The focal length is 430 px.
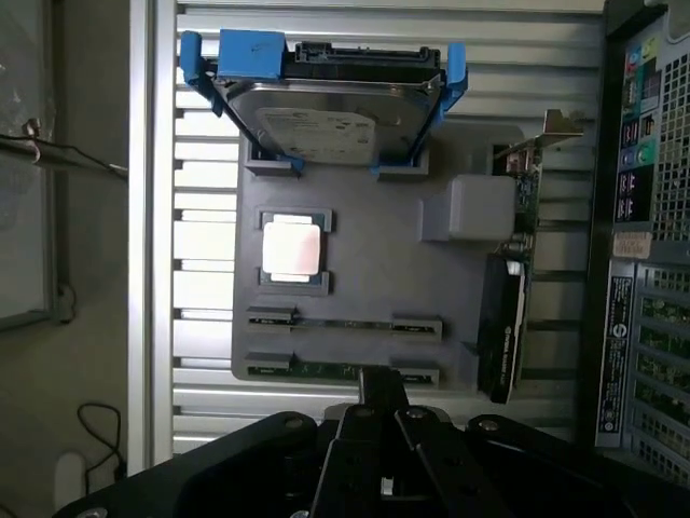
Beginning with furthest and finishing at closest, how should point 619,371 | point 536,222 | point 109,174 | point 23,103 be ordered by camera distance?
point 23,103 > point 109,174 > point 619,371 > point 536,222

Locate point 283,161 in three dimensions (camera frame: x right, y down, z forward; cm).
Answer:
(-4.4, -7.3, 30.4)

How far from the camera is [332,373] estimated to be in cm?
33.0

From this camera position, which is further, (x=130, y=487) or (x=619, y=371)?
(x=619, y=371)

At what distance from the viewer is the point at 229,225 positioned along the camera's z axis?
0.339 meters

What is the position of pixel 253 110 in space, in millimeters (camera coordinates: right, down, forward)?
(-44, -75, 207)

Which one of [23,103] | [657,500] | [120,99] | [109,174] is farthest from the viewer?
[120,99]

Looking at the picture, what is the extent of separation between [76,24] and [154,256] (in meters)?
1.239

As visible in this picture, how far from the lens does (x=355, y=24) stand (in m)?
0.331

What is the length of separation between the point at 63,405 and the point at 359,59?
1454 millimetres

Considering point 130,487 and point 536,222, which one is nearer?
point 130,487

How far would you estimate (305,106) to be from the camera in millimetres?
199

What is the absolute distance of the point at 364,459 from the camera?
8.4 cm

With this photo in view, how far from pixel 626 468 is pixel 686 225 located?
223mm

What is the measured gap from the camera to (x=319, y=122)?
0.725 ft

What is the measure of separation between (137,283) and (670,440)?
39.9 cm

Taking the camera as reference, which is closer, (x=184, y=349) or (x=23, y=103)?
(x=184, y=349)

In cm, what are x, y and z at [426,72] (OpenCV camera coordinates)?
(3.4, -7.9, 17.5)

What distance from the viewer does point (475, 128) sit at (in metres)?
0.323

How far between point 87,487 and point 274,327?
4.388 feet

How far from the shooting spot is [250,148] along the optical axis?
0.290 meters

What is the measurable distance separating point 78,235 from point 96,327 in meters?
0.271

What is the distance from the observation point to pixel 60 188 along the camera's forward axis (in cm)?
120.8
